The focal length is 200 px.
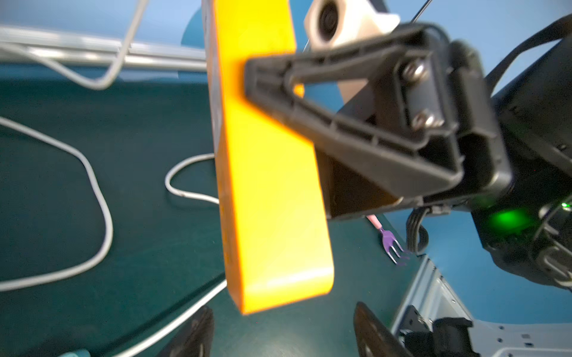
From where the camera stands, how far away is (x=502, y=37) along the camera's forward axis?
15.54 inches

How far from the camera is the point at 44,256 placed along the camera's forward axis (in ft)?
0.781

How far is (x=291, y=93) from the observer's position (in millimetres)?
71

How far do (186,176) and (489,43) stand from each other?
2.133ft

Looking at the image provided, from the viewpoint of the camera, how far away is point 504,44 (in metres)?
0.396

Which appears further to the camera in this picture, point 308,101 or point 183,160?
point 183,160

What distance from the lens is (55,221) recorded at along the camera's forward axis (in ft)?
0.840

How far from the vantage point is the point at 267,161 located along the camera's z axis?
0.232 feet

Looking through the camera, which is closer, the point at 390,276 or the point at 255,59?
the point at 255,59

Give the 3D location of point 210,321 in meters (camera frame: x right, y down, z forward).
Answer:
(-0.028, 0.048, 0.079)

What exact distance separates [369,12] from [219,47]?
3.32 inches

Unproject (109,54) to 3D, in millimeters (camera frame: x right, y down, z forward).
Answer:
(-295, -222, 343)

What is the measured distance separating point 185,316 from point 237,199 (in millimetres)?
289

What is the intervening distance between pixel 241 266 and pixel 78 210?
1.106 feet

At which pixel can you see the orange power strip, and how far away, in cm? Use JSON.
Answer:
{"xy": [266, 185], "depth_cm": 6.9}

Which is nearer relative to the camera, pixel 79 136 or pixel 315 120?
pixel 315 120

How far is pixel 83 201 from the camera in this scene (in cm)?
27.8

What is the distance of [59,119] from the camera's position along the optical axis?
0.308m
